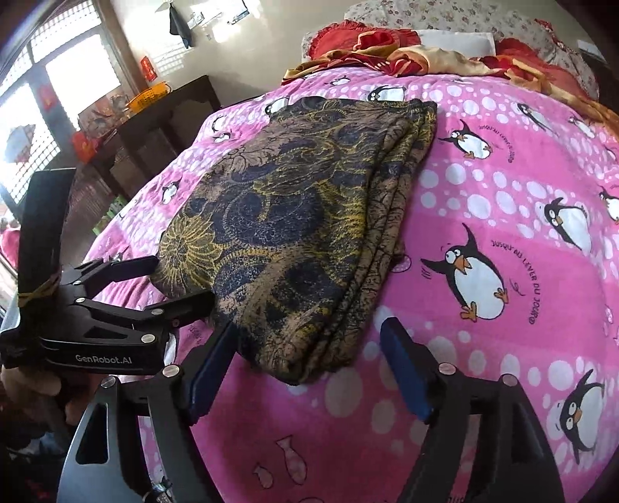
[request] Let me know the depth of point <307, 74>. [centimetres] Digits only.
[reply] 38.0
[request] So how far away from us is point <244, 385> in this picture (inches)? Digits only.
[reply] 4.3
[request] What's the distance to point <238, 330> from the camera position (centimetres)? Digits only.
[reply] 12.0
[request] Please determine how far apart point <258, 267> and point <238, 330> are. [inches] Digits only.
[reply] 1.5
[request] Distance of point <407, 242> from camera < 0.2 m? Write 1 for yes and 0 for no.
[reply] 1
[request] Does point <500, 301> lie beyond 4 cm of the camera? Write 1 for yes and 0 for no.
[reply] 1
